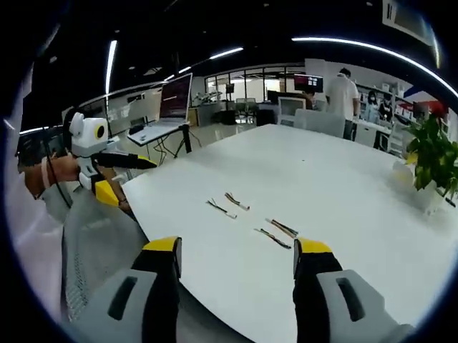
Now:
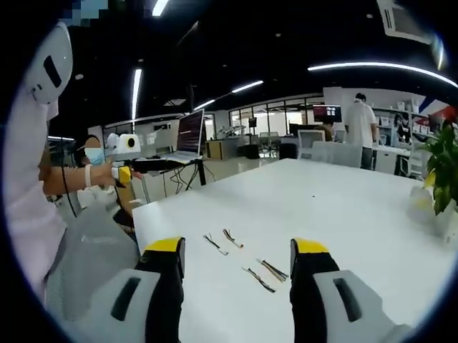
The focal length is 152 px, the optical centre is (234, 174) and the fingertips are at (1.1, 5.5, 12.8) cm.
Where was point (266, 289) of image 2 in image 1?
[281, 246]
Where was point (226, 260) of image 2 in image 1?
[234, 223]
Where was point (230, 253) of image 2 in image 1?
[237, 216]
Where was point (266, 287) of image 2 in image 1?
[281, 244]
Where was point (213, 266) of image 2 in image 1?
[221, 230]
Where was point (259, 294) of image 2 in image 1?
[272, 251]
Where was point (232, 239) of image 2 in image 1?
[237, 202]
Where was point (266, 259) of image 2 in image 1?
[275, 218]
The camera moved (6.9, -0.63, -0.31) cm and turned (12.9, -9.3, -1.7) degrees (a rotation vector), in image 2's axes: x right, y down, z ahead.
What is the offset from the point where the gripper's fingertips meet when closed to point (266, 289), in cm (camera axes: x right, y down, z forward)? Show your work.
Match in image 1: (281, 246)
Lens distortion: significant, but it mostly cancels in the depth
Without the rotation = (281, 246) rotated by (-12.9, 9.3, 1.7) degrees = (317, 304)
Disparity in x = 317 - 266 = 51 px
Pixels from centre = 317 - 234 = 83 px
Depth = (focal length * move right - pixels from centre * move ahead) / disparity = (152 * 6.9 - 83 * (-0.31)) / 51 = (1048.8 - (-25.73)) / 51 = 1074.53 / 51 = 21.1 cm
Right of the camera ≈ 5.9 cm
Down from the camera ≈ 20.9 cm
Offset = (right, down, depth) - fingertips = (5.9, 20.9, 21.1) - (1.1, 5.5, 12.8) = (4.8, 15.4, 8.3) cm
Is that point where the fingertips would close? no
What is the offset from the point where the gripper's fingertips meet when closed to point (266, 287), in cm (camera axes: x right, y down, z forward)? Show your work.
Match in image 1: (281, 244)
Lens distortion: significant, but it mostly cancels in the depth
Without the rotation = (281, 244) rotated by (-12.9, 9.3, 1.7) degrees = (317, 301)
Disparity in x = 317 - 266 = 51 px
Pixels from centre = 317 - 234 = 83 px
Depth = (focal length * move right - pixels from centre * move ahead) / disparity = (152 * 6.9 - 83 * (-0.31)) / 51 = (1048.8 - (-25.73)) / 51 = 1074.53 / 51 = 21.1 cm
Right of the camera ≈ 5.8 cm
Down from the camera ≈ 20.3 cm
Offset = (right, down, depth) - fingertips = (5.8, 20.3, 21.1) - (1.1, 5.5, 12.8) = (4.7, 14.8, 8.3) cm
Is that point where the fingertips would close? no
